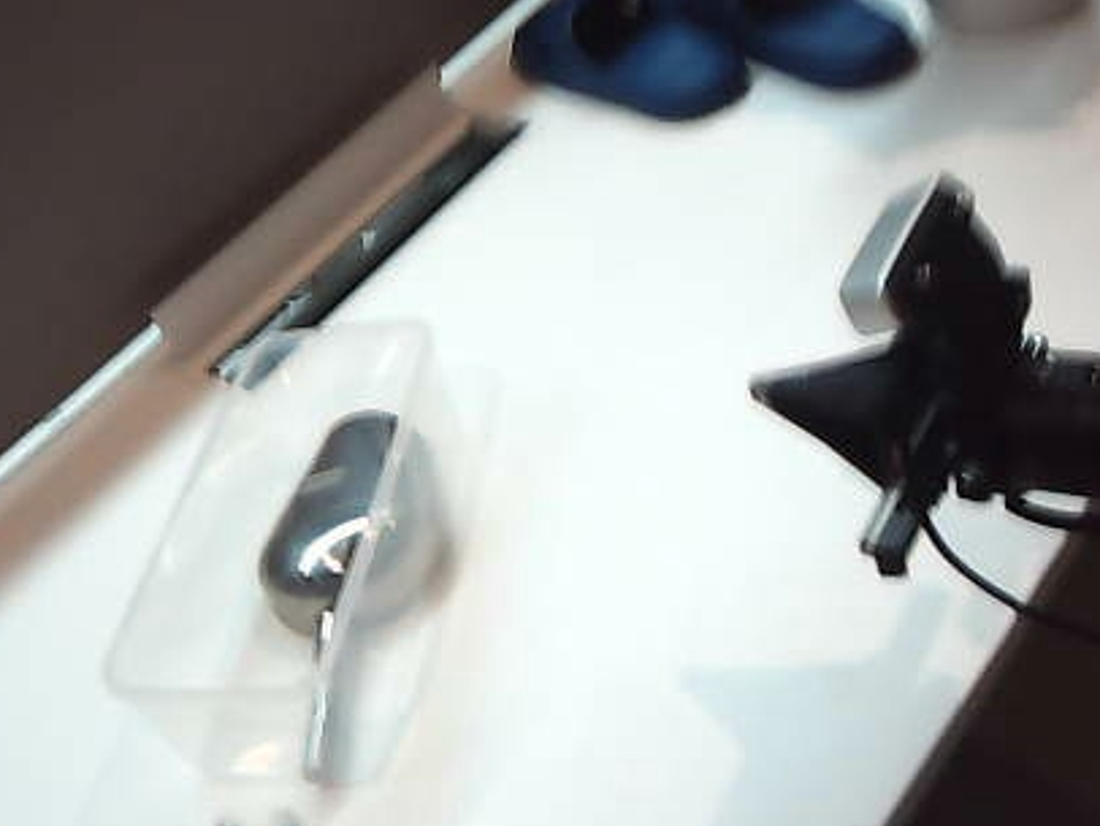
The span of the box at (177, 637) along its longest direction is 13.0 inches.
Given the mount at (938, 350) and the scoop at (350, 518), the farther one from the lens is the scoop.
